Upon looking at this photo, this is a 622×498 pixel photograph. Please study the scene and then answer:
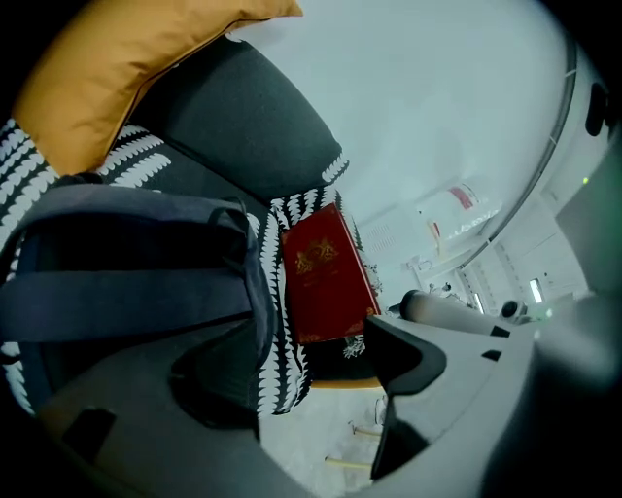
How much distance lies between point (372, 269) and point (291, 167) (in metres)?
0.369

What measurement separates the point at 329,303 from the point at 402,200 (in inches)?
30.19

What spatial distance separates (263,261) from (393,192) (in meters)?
0.708

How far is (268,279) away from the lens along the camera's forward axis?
300 mm

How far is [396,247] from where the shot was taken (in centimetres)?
68.4

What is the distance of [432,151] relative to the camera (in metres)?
0.489

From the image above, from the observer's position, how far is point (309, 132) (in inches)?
14.10

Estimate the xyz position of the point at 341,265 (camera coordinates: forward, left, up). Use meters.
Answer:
(0.272, -0.057, -0.032)

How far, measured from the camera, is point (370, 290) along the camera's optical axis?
0.233 meters

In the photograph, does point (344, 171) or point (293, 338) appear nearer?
point (293, 338)

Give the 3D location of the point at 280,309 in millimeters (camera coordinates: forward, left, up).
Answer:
(288, 65, -129)

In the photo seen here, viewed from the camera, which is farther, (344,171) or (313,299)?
(344,171)

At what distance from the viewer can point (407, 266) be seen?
0.699 meters

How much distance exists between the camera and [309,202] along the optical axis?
46.6cm

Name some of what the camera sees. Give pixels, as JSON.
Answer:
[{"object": "dark navy backpack", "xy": [127, 283]}]

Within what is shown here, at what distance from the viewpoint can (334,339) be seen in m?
0.270

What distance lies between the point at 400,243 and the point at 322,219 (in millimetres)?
547

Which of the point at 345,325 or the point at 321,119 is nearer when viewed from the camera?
the point at 345,325
